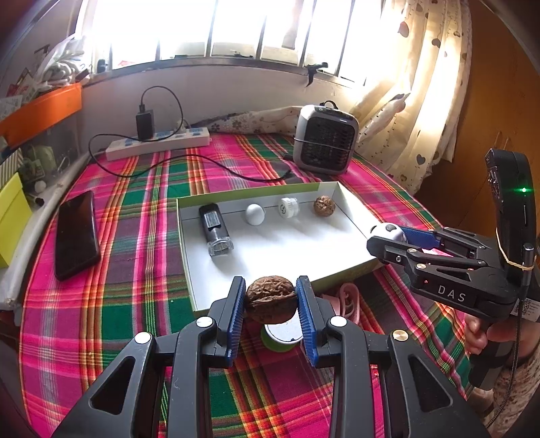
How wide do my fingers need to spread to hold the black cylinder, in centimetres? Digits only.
2.4
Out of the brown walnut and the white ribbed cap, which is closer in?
brown walnut
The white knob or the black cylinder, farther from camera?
white knob
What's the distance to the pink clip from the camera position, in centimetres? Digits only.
19.1
